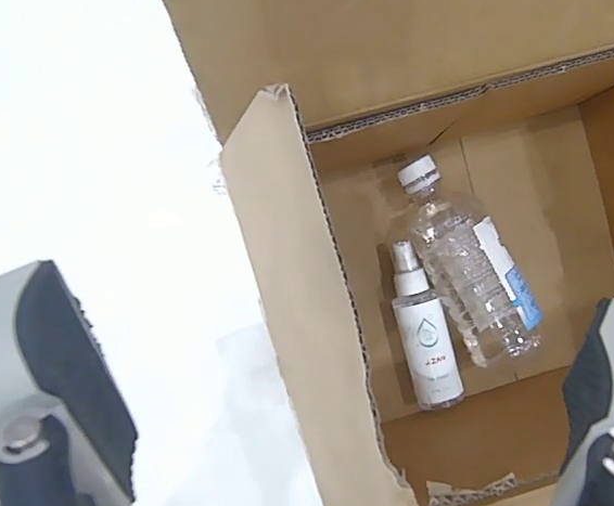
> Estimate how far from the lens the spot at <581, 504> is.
The depth is 7.4 centimetres.
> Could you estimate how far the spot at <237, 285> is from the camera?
It's 44.9 centimetres away.
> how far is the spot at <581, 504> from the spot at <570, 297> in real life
They're about 41.3 centimetres apart.
